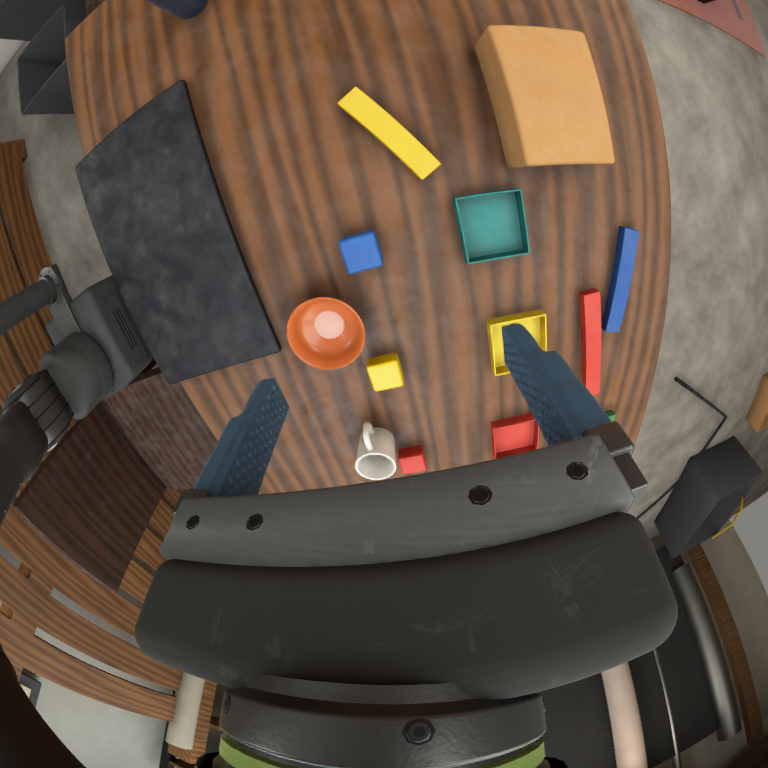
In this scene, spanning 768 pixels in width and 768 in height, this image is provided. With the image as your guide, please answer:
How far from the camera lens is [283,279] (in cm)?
47.6

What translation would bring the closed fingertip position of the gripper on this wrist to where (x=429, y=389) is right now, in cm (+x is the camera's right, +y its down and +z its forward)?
(8.0, 1.7, 43.2)

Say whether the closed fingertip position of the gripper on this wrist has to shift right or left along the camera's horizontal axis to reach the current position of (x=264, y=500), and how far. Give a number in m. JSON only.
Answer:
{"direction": "left", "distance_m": 0.031}

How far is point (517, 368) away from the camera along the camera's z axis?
0.13 meters

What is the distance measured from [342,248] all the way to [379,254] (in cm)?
5.1

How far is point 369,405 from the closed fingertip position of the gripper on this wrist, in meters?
0.46

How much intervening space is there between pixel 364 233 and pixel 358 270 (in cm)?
5.3

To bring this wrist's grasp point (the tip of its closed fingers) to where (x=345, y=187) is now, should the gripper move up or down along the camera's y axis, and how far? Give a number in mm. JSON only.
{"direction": "up", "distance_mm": 267}

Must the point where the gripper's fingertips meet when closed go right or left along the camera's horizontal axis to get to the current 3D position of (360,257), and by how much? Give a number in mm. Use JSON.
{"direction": "left", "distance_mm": 34}

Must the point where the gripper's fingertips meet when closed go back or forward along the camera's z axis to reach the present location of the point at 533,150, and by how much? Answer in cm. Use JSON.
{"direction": "forward", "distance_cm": 14.0}

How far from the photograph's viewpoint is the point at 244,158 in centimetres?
36.7

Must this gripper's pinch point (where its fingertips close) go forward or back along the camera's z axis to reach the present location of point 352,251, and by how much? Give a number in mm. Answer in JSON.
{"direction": "forward", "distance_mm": 268}

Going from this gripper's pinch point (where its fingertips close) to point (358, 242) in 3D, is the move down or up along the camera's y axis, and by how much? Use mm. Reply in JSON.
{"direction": "up", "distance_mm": 184}

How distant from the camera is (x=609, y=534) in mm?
43

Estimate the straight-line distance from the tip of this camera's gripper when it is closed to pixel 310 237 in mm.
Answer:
369

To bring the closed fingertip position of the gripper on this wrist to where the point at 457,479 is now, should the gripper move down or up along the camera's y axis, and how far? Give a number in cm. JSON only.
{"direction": "down", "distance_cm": 2.7}

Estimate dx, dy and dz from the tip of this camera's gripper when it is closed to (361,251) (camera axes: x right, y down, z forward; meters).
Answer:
(-0.032, -0.174, 0.268)

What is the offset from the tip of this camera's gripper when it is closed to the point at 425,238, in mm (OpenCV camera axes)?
(58, -203, 285)

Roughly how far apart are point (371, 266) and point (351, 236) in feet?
0.17

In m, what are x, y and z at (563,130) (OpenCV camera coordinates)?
(0.219, -0.310, 0.273)
